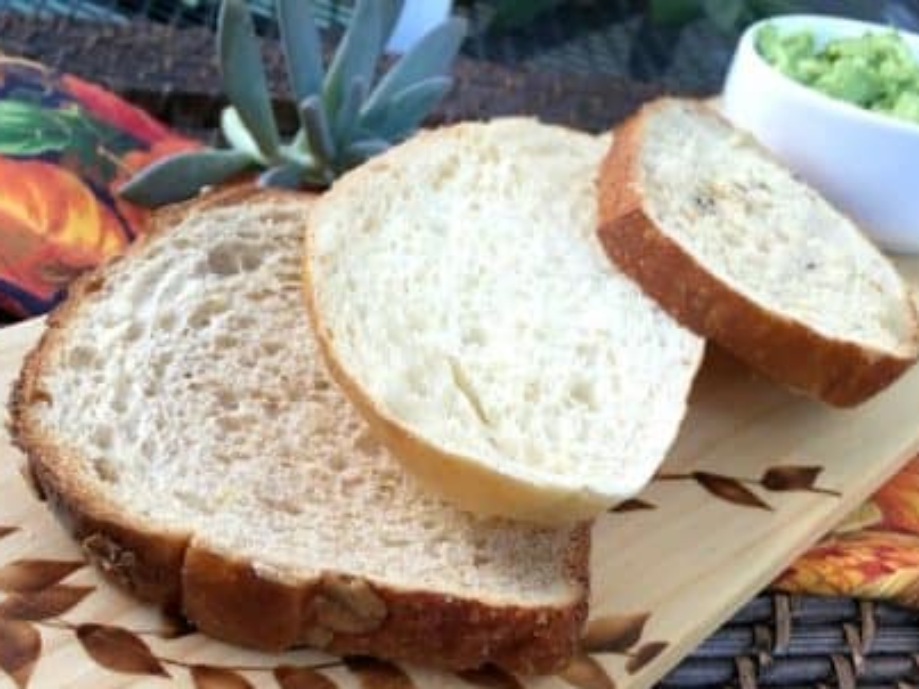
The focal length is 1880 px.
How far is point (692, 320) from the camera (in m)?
0.440
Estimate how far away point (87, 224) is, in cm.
46.9
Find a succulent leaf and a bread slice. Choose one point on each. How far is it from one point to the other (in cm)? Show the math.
Succulent leaf: pixel (183, 176), depth: about 46.9 cm
Bread slice: pixel (267, 464), depth: about 38.5 cm
Gap in the image plane: about 7.9 cm
Depth gap = 46.9 - 38.5 = 8.4 cm
Total distance = sqrt(gap in the image plane^2 + depth gap^2) = sqrt(7.9^2 + 8.4^2) = 11.5 cm
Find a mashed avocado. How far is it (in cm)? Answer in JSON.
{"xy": [897, 83], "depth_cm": 51.3}
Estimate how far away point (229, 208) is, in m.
0.439
